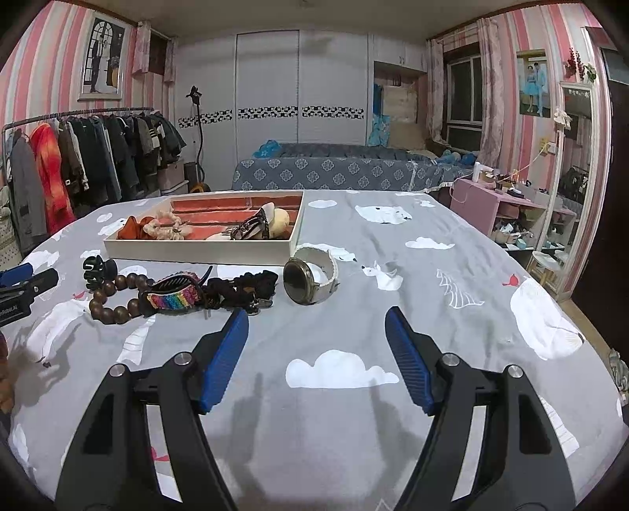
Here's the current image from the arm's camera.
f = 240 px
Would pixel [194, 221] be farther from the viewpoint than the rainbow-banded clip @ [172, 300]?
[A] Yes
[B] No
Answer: A
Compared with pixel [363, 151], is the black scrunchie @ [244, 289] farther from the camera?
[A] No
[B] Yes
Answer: A
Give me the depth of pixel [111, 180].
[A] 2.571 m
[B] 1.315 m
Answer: B
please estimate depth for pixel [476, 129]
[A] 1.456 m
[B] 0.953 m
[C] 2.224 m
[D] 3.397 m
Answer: C
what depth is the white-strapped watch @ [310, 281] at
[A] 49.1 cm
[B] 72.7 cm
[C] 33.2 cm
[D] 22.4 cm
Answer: D
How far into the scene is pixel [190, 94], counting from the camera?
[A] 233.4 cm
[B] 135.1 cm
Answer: A
